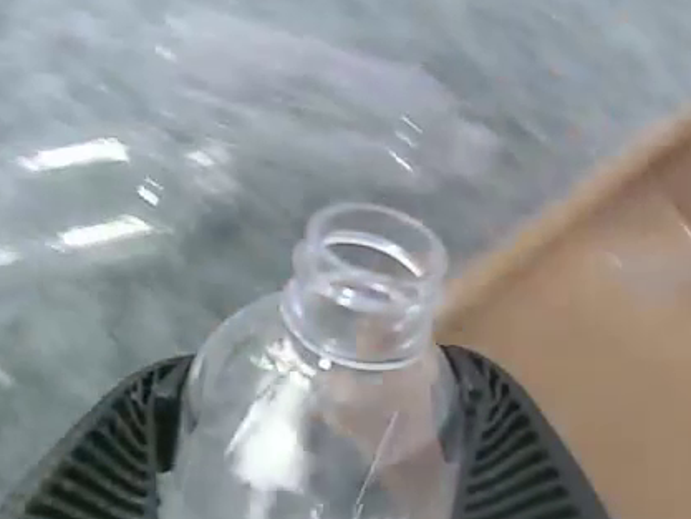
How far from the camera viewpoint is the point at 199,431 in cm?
11.5

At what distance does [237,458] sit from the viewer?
0.366 feet

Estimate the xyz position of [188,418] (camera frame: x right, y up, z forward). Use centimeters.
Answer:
(-2.5, -2.5, 11.7)

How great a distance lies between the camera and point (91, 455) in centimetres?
9.9

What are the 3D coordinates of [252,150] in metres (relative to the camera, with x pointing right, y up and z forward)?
(-0.034, 0.040, 0.275)

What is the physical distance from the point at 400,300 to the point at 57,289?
0.590 feet

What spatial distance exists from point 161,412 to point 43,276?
158 millimetres

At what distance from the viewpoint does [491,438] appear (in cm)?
10.6

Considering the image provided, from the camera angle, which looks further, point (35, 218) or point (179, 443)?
point (35, 218)

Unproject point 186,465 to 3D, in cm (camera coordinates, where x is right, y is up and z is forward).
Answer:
(-2.4, -3.1, 11.4)

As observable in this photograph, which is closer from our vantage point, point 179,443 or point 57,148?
point 179,443

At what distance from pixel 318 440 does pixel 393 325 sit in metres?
0.021

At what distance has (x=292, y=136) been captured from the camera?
0.924ft

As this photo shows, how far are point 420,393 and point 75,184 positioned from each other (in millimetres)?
187

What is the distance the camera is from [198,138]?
271 millimetres

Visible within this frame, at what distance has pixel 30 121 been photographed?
0.865 ft

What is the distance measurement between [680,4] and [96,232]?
0.991 ft

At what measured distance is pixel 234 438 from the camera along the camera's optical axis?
0.112 m

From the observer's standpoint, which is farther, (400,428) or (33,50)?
(33,50)

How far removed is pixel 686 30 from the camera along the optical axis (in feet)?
1.215
